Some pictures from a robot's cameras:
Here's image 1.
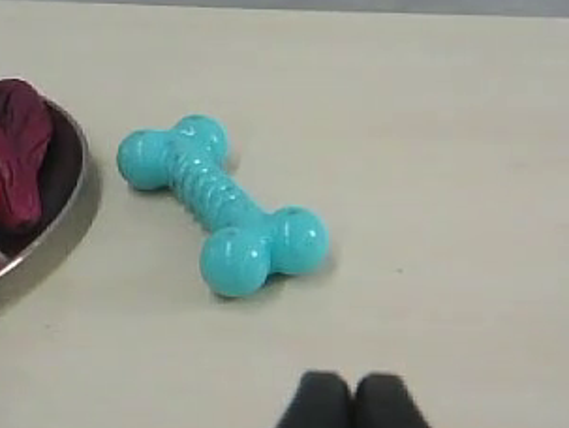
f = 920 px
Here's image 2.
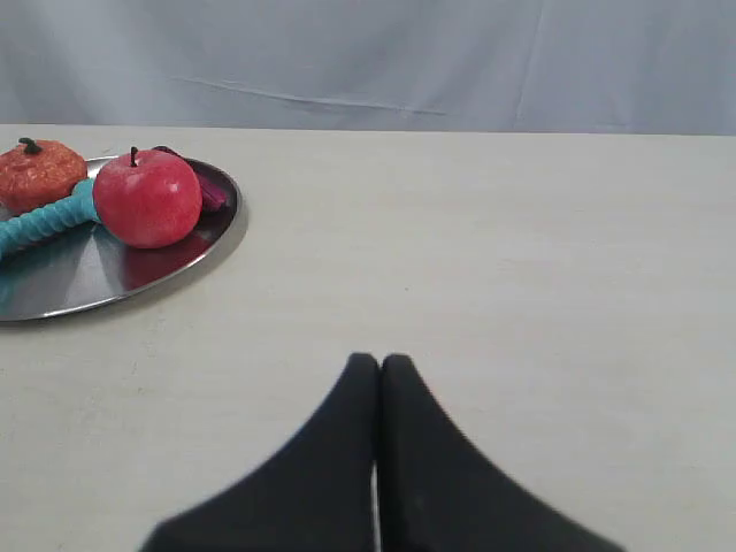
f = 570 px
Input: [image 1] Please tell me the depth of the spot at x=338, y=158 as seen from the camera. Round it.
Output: 20 inches
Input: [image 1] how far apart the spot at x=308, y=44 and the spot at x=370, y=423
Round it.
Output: 21 inches
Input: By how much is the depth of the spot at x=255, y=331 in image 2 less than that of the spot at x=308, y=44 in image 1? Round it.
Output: 9 inches
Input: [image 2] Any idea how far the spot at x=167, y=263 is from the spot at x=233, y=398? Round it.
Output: 6 inches
